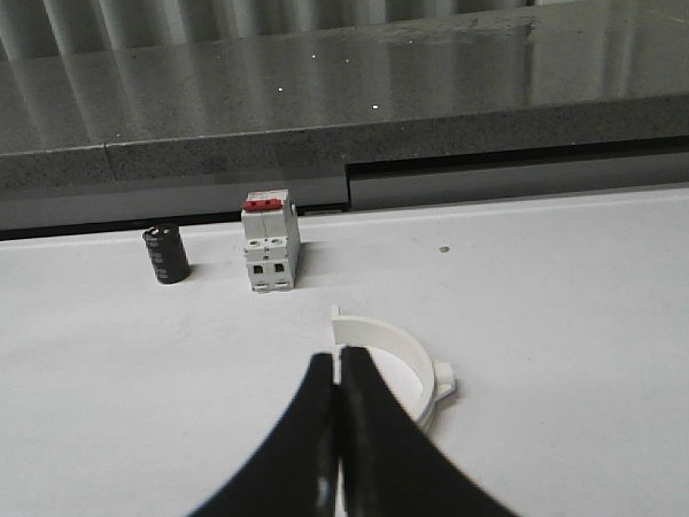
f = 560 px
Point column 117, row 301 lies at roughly 19.0in from the camera.
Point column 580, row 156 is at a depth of 22.3in.
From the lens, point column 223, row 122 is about 22.6in away.
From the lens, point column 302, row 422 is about 3.4in away.
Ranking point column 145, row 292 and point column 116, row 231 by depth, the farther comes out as point column 116, row 231.
